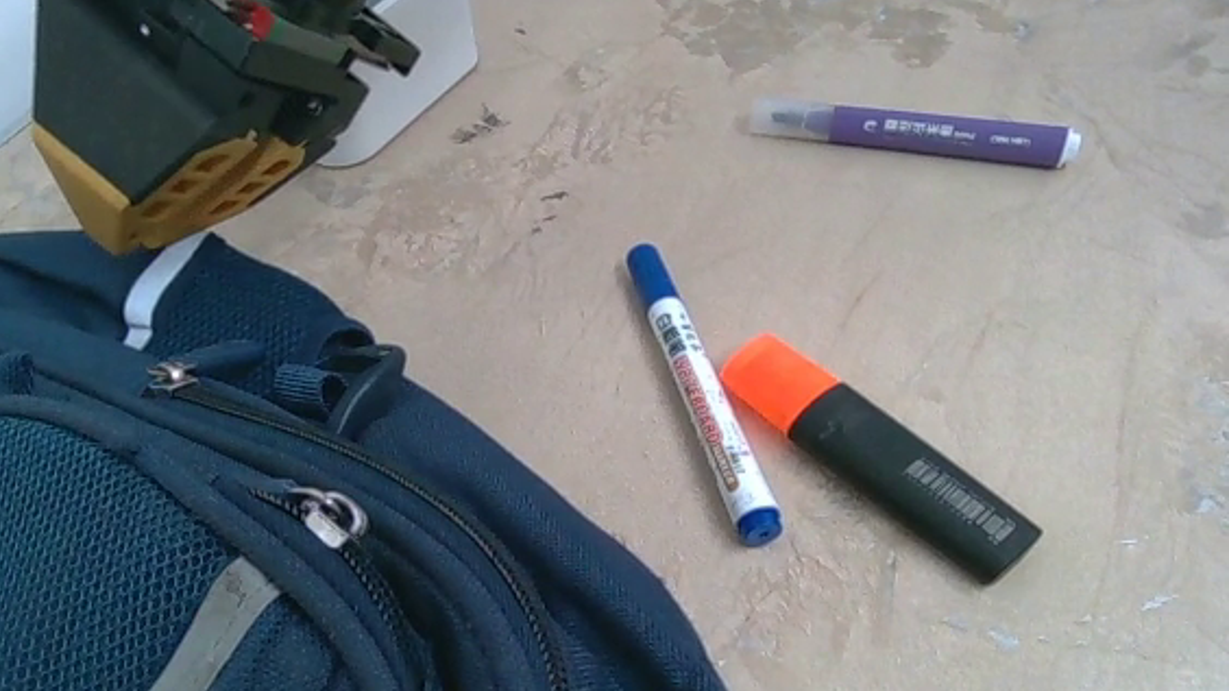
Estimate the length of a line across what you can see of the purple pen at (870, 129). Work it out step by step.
Physical span ≈ 13.4 cm
Edge pixels: (752, 119), (1080, 149)
Span in pixels = √((1080 − 752)² + (149 − 119)²) = 329 px
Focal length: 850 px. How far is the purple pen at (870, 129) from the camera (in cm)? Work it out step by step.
Distance = focal length × physical span ÷ span in pixels = 850 × 13.4 ÷ 329 = 34.6 cm
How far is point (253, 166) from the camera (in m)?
0.24
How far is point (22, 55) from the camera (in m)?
0.53
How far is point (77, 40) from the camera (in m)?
0.21
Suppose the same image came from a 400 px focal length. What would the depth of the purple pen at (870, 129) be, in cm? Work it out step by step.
Distance = focal length × physical span ÷ span in pixels = 400 × 13.4 ÷ 329 = 16.3 cm
